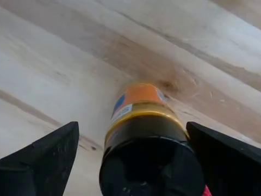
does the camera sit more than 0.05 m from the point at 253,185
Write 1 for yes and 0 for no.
1

